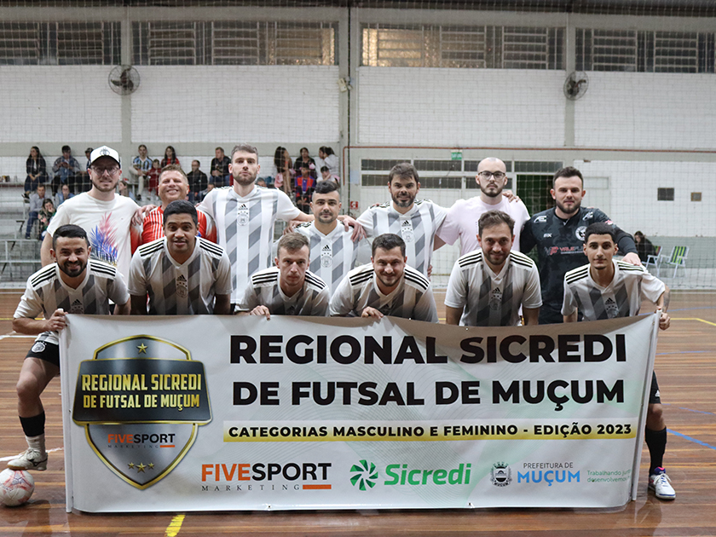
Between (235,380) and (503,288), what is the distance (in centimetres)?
167

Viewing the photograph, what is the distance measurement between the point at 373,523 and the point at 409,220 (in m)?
2.46

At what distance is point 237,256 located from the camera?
206 inches

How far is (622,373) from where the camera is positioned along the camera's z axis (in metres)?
3.58

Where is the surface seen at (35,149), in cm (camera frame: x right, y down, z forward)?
(-819, -302, 1673)

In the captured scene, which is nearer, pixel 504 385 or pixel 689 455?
pixel 504 385

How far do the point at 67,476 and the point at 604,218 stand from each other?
3.74 metres

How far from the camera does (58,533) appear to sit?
323 centimetres

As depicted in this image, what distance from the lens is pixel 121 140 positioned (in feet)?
57.5

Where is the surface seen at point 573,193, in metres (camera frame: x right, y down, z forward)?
(1.50, -0.53, 4.57)

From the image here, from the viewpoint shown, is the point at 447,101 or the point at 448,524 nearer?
the point at 448,524

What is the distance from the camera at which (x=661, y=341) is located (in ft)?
29.5

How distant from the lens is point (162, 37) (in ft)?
57.3

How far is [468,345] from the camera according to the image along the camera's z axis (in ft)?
11.7

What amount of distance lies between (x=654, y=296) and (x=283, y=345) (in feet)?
7.16

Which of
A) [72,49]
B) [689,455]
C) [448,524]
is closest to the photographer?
[448,524]

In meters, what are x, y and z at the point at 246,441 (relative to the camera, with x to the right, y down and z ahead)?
(-0.59, 0.92, 3.48)

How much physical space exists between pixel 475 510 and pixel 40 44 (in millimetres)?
18016

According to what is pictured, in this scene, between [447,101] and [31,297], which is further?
[447,101]

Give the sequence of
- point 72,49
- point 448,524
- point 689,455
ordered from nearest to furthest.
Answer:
point 448,524, point 689,455, point 72,49

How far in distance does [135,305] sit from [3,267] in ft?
47.3

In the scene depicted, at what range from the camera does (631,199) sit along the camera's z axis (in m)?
18.3

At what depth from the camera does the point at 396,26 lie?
17617mm
